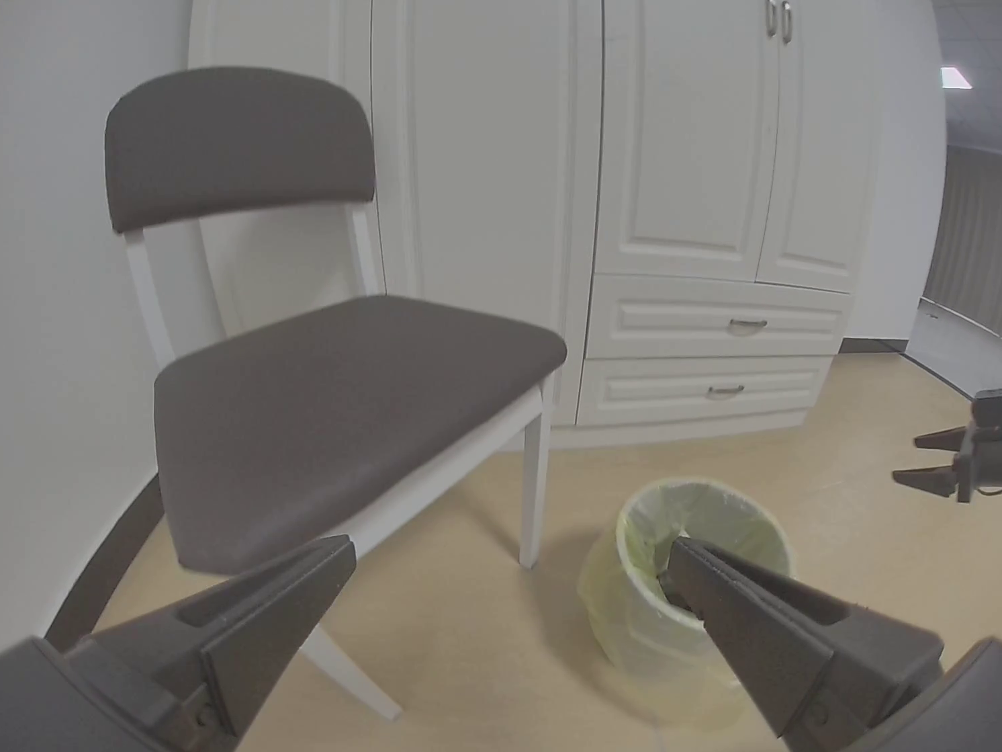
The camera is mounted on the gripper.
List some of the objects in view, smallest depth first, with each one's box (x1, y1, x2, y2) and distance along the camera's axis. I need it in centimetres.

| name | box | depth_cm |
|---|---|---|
| gray chair | [105, 67, 566, 575] | 23.6 |
| trash can | [578, 478, 794, 724] | 27.1 |

